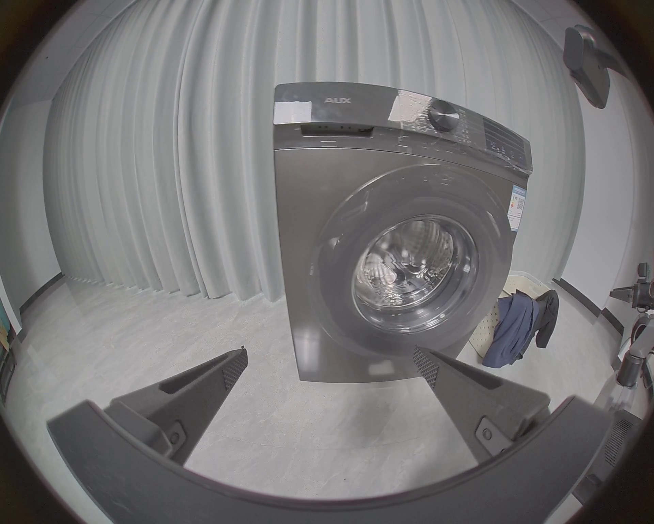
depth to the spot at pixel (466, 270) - 353 millimetres
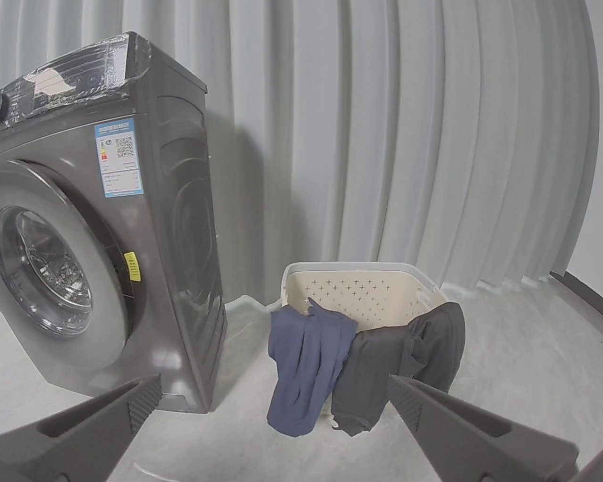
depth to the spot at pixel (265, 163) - 796 millimetres
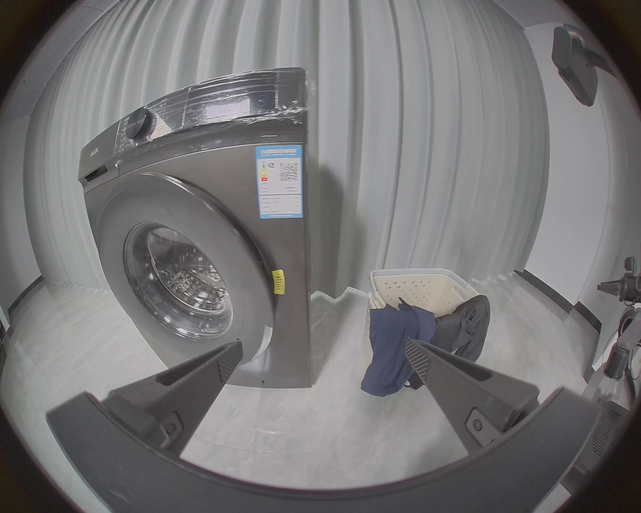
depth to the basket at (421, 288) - 663 millimetres
